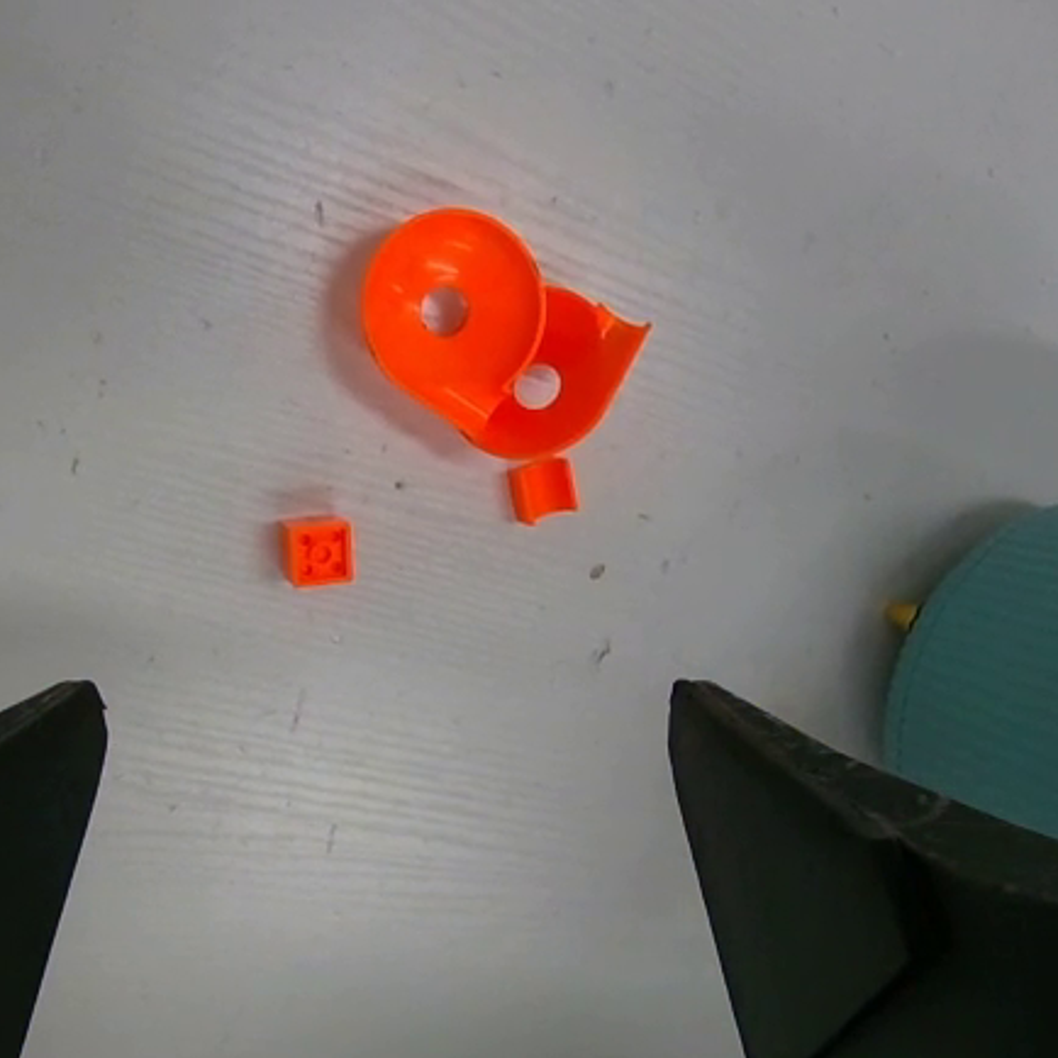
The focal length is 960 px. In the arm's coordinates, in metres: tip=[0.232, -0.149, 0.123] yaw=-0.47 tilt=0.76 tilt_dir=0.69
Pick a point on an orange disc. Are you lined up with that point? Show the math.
Orange disc: at (454, 291)
Where the gripper would land if it went straight down: (242, 576)
Gap right in the image ~ 0.057 m
Gap up in the image ~ 0.074 m
Image right, in the arm's axes = (cos(yaw), sin(yaw)) = (cos(-0.47), sin(-0.47)) = (0.892, -0.453)
Image up, in the arm's axes = (-sin(yaw), cos(yaw)) = (0.453, 0.892)
Move = gap right * image right + gap up * image up = 0.057 * (0.892, -0.453) + 0.074 * (0.453, 0.892) = (0.084, 0.040) m
Goal = tip + move = (0.232, -0.149) + (0.084, 0.040) = (0.316, -0.109) m
Length of the move = sqrt(0.084**2 + 0.040**2) = 0.093 m
Lined up (within 0.02 m)? 0.093 >= 0.02, so no
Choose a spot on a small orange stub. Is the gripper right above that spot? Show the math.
Small orange stub: at (320, 549)
Where the gripper would land if it went straight down: (242, 576)
Gap right in the image ~ 0.018 m
Gap up in the image ~ 0.008 m
Image right, in the arm's axes = (cos(yaw), sin(yaw)) = (cos(-0.47), sin(-0.47)) = (0.892, -0.453)
Image up, in the arm's axes = (-sin(yaw), cos(yaw)) = (0.453, 0.892)
Move = gap right * image right + gap up * image up = 0.018 * (0.892, -0.453) + 0.008 * (0.453, 0.892) = (0.020, -0.001) m
Goal = tip + move = (0.232, -0.149) + (0.020, -0.001) = (0.252, -0.150) m
Length of the move = sqrt(0.020**2 + (-0.001)**2) = 0.02002 m
Lined up (within 0.02 m)? 0.02002 >= 0.02, so no
